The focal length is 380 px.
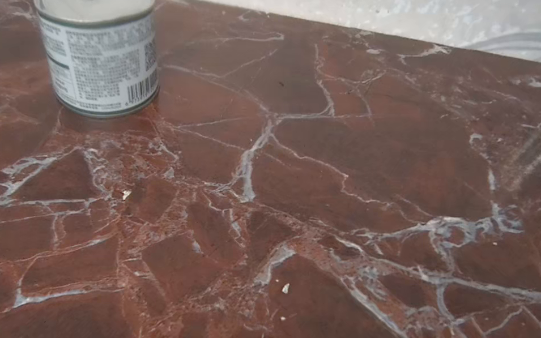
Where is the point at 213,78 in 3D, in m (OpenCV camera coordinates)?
(-0.046, -0.065, 0.303)

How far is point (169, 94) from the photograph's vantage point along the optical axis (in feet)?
0.918

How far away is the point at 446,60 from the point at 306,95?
0.511 feet

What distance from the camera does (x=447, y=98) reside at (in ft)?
1.117

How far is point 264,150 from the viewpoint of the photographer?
259mm

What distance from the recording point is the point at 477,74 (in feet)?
1.231

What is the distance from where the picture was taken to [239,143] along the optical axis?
10.21 inches

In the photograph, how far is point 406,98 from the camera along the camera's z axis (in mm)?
330

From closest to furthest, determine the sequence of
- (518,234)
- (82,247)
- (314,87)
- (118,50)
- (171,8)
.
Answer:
1. (82,247)
2. (118,50)
3. (518,234)
4. (314,87)
5. (171,8)

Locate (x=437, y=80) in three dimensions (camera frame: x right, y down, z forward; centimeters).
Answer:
(14.0, -6.9, 35.7)

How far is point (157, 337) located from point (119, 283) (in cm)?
3.2

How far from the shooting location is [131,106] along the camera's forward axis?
25.6cm

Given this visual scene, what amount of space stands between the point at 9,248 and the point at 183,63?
0.185 meters

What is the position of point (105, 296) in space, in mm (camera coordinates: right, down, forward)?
(-80, 57, 172)

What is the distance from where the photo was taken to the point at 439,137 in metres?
0.304

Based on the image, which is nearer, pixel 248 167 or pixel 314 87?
pixel 248 167

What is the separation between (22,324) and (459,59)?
0.397m

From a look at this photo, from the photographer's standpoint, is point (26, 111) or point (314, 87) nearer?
point (26, 111)

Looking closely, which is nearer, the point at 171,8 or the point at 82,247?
the point at 82,247

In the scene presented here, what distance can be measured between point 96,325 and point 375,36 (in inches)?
13.45

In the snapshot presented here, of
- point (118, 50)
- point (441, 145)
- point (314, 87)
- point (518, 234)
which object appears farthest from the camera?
point (314, 87)

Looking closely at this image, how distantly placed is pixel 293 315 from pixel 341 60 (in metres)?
0.232

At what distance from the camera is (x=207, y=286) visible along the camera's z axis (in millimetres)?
187
